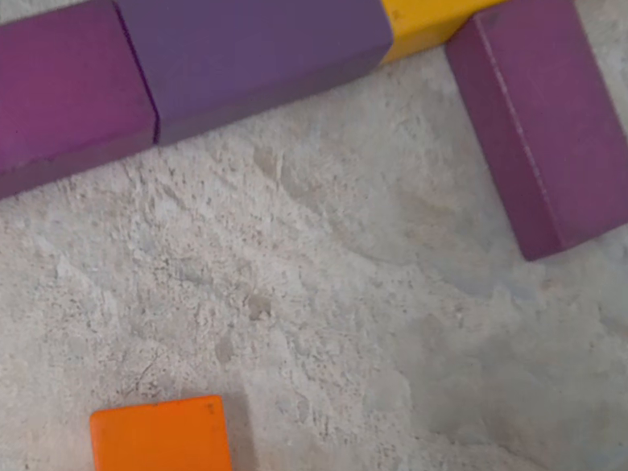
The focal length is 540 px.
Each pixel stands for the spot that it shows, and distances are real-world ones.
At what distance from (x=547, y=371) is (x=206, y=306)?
98 mm

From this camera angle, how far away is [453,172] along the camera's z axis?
0.17 meters

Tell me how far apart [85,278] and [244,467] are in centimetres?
5.9

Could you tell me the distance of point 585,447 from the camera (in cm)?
16.1

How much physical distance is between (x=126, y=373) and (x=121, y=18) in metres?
0.08

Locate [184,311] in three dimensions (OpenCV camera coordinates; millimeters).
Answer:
(-33, 18, 132)

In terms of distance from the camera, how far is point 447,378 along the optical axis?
15.2 cm

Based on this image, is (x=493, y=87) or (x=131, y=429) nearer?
(x=131, y=429)

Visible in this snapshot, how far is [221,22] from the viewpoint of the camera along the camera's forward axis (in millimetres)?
137

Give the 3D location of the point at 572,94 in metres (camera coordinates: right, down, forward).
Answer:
(0.066, -0.032, 0.167)

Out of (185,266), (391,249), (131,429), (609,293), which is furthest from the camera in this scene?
(609,293)

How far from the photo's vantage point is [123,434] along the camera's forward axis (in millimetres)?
105

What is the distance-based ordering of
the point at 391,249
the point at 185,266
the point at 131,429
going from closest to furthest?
the point at 131,429, the point at 185,266, the point at 391,249

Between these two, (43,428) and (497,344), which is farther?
(497,344)

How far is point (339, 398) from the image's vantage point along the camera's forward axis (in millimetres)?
140

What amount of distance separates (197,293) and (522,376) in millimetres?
93

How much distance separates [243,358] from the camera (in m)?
0.13

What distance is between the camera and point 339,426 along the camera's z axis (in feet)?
0.45

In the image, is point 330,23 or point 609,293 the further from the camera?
point 609,293

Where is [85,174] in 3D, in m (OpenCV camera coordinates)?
(-0.058, -0.014, 0.132)

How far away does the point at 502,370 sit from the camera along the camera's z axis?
0.520 ft

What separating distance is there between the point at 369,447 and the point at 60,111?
0.11m

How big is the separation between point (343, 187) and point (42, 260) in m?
0.08
